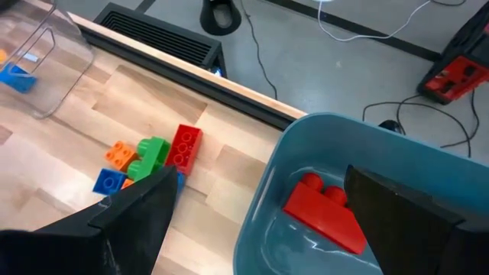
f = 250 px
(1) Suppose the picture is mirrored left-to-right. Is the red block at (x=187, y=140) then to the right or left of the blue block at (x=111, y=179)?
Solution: Left.
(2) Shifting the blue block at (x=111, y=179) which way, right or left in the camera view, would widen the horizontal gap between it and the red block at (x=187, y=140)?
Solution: Left.
